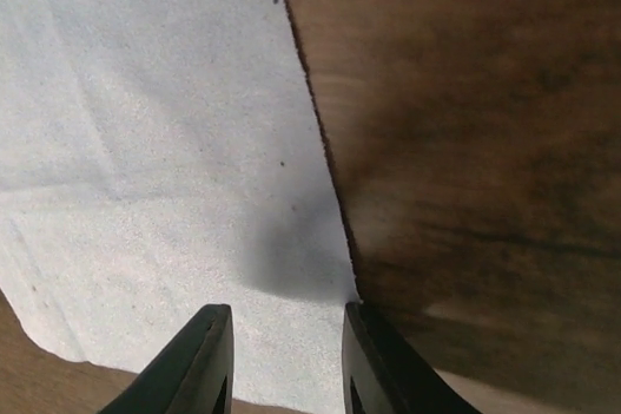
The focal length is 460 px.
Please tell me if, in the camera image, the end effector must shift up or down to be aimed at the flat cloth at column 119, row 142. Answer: Up.
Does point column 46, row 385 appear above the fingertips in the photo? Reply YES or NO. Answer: NO.
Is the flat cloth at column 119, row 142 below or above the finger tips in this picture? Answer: Above.
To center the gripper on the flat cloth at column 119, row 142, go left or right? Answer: Left.
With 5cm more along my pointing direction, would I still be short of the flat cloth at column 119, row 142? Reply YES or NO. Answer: NO.
